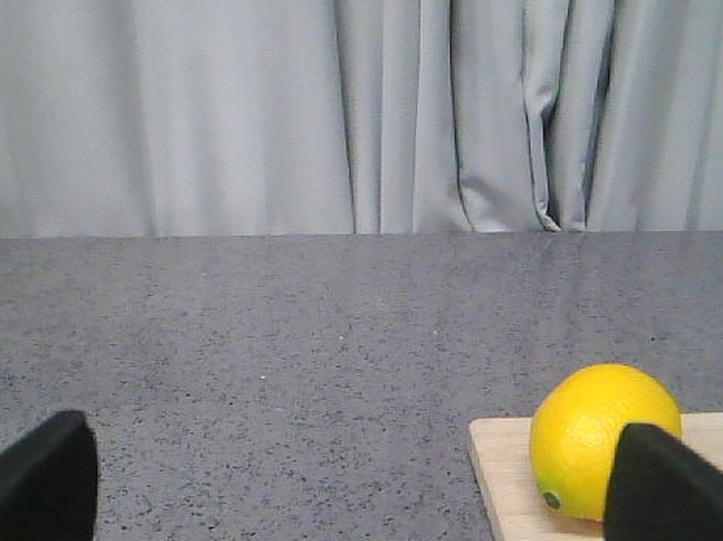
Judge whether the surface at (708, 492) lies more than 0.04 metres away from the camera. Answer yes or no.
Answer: Yes.
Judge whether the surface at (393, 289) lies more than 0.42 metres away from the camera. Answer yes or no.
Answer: Yes.
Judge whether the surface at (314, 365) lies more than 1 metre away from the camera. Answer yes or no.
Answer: No.
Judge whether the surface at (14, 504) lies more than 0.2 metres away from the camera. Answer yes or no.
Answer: No.
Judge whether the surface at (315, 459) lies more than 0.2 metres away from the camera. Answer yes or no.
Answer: Yes.
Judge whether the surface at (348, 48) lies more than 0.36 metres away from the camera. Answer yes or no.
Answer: Yes.
